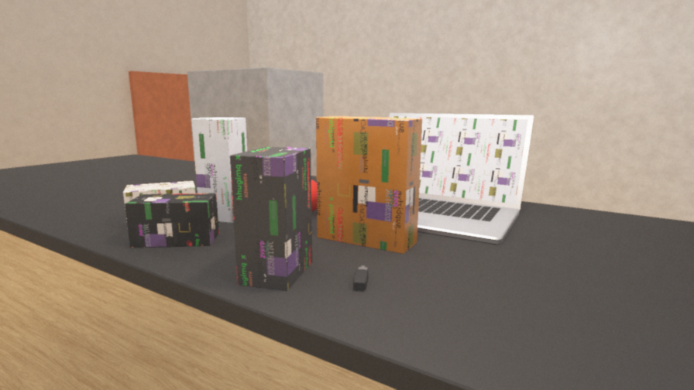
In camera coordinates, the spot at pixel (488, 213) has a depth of 81.8 cm.
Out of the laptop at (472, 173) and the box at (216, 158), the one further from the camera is the laptop.
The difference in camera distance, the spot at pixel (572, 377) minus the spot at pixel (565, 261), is -25.3 cm.
